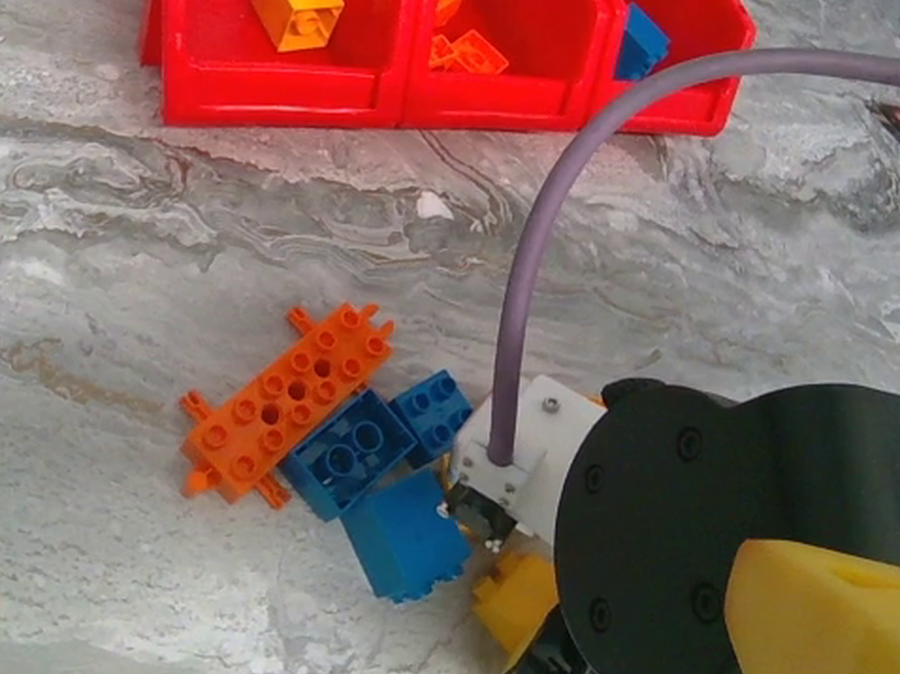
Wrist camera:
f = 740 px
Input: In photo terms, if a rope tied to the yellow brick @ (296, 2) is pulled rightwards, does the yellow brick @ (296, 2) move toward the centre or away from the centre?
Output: Toward the centre
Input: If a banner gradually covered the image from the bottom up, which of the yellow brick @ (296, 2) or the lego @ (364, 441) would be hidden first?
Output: The lego
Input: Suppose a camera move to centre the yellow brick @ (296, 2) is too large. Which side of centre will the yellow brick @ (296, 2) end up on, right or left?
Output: Right
